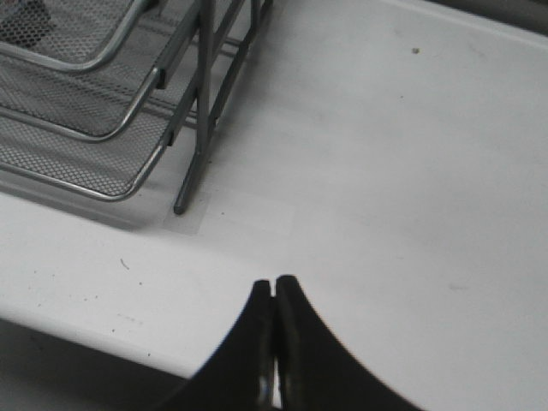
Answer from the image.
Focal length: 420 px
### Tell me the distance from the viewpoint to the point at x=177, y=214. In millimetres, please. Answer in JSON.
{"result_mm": 358}

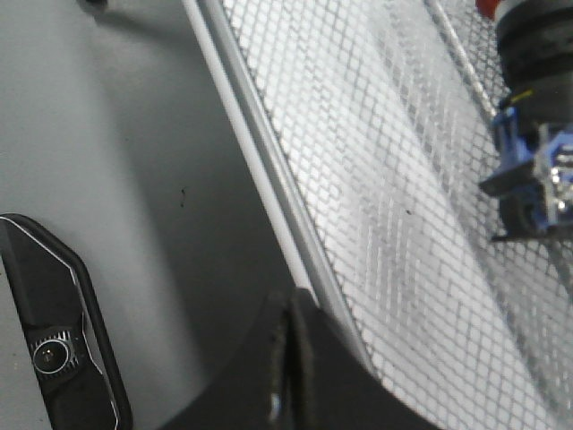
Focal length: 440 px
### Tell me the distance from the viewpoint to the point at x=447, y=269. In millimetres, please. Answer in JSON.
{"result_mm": 222}

